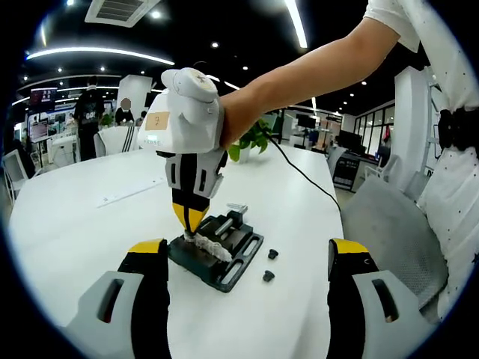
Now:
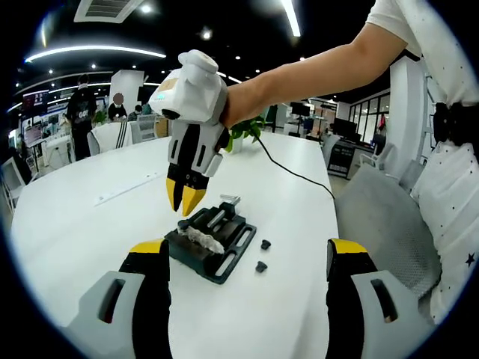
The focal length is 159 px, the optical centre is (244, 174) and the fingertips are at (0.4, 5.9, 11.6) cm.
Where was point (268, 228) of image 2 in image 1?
[275, 238]
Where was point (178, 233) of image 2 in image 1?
[185, 239]
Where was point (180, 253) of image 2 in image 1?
[186, 260]
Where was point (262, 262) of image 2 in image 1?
[269, 271]
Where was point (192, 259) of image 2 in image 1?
[198, 266]
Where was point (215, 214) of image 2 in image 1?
[223, 222]
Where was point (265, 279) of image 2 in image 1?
[272, 288]
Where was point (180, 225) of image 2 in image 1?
[188, 231]
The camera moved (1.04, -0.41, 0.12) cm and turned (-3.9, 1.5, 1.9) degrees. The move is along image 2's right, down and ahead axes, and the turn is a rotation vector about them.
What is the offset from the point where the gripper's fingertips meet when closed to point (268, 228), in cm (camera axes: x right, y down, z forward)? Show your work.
In image 1: (275, 238)
Lens distortion: small
Corrected for the turn = (275, 238) rotated by (3.9, -1.5, -1.9) degrees = (272, 225)
Parallax in x = 272 − 268 = 4 px, too small to triangulate
Depth by eye ≈ 33.6 cm
Right of the camera ≈ 5.3 cm
Down from the camera ≈ 12.1 cm
From the fingertips = (right, down, depth) − fingertips = (5.3, 12.1, 33.6) − (0.4, 5.9, 11.6) = (4.9, 6.2, 22.0) cm
Would the fingertips close on that exact spot? no
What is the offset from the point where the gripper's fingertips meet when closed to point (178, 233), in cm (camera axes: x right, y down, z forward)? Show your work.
In image 1: (185, 239)
Lens distortion: too large to triangulate
Depth by eye ≈ 22.9 cm
Right of the camera ≈ -10.8 cm
Down from the camera ≈ 9.7 cm
From the fingertips = (right, down, depth) − fingertips = (-10.8, 9.7, 22.9) − (0.4, 5.9, 11.6) = (-11.2, 3.8, 11.3) cm
Would the fingertips close on that exact spot? no
